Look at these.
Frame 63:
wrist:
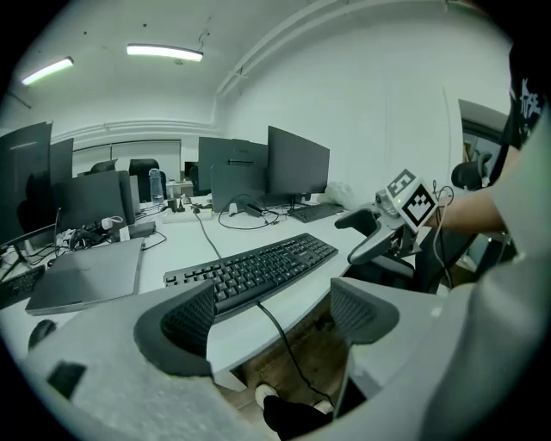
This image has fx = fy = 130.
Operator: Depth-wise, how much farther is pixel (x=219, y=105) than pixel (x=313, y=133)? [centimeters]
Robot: 111.6 cm
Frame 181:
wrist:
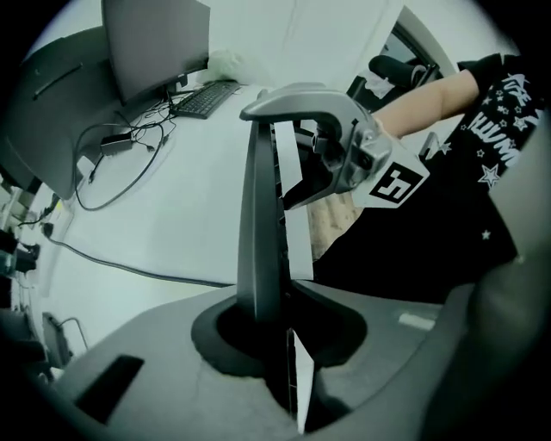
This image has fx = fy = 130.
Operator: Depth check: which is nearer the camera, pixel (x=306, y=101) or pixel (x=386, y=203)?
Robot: pixel (x=306, y=101)
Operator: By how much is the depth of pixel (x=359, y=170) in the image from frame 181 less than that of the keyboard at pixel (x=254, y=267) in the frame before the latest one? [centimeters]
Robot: 14.4 cm
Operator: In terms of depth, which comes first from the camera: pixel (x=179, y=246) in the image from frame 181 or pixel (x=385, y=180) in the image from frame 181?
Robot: pixel (x=385, y=180) in the image from frame 181
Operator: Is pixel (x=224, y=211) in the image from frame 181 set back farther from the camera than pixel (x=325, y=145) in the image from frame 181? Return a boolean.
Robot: true
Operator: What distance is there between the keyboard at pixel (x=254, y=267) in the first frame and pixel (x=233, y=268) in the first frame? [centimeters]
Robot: 4.5 cm
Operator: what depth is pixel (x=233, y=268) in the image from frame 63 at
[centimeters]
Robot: 26.1 cm
